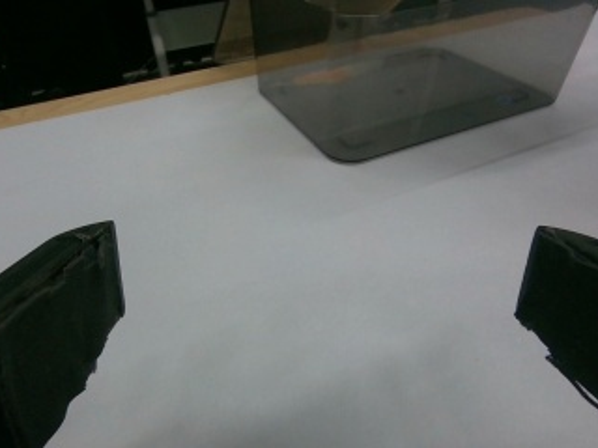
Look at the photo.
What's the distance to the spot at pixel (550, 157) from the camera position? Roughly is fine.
29 cm.
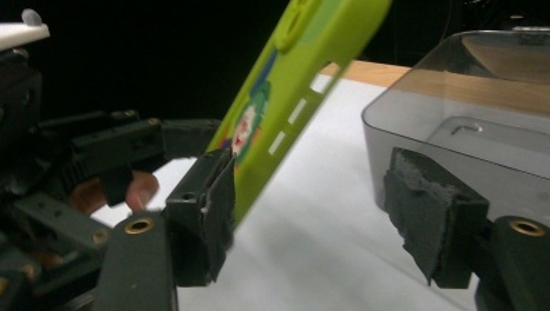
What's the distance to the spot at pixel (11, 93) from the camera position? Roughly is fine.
14 cm.
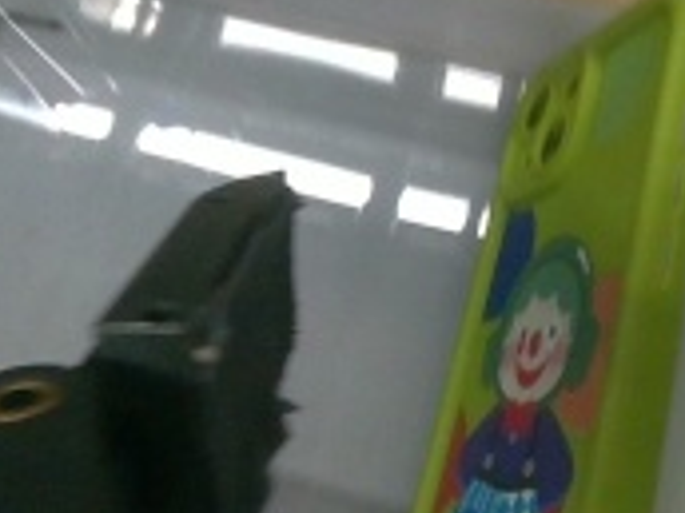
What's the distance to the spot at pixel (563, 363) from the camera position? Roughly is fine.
17 cm.
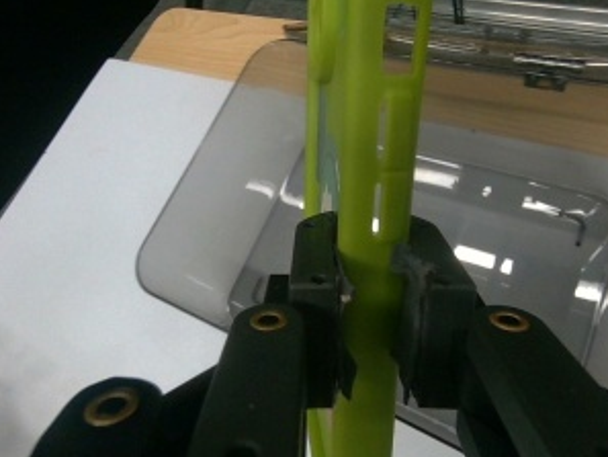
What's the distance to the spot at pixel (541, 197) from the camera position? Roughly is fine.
28 cm.
